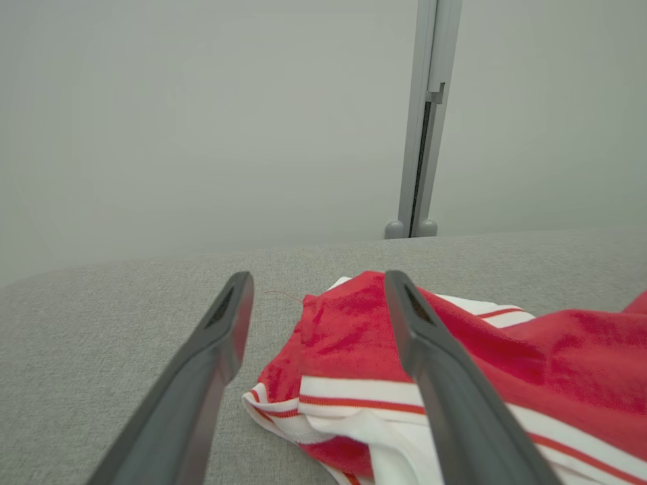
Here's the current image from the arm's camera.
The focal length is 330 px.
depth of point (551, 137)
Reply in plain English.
Looking through the camera, point (551, 137) is about 636 mm away.
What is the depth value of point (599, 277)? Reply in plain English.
The camera is separated from point (599, 277) by 287 mm.
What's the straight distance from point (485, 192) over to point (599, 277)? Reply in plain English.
The direct distance between point (485, 192) and point (599, 277) works out to 430 mm.
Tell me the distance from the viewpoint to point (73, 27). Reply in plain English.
The distance from the camera to point (73, 27) is 513 mm.
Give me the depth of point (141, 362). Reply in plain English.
The camera sees point (141, 362) at a depth of 218 mm.
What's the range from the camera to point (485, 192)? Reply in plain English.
The photo places point (485, 192) at a depth of 685 mm.
